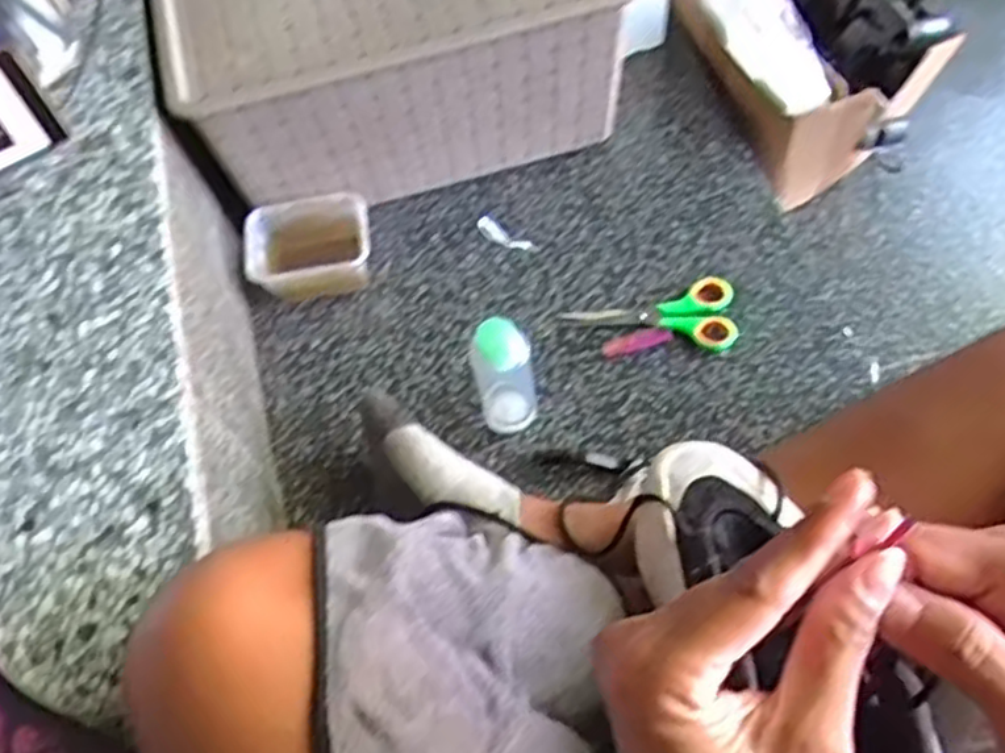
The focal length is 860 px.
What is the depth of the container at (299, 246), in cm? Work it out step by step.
Edges: (243, 246), (371, 246)
Real size ≈ 11.7 cm
Size in the image = 371 - 243 = 128 px
Depth = focal length × real size / size in the image = 860 × 11.7 / 128 = 78.6 cm
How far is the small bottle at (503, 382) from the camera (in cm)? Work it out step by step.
Edges: (496, 315), (511, 434)
Real size ≈ 9.3 cm
Size in the image = √((511 - 496)² + (434 - 315)²) = 120 px
Depth = focal length × real size / size in the image = 860 × 9.3 / 120 = 66.7 cm
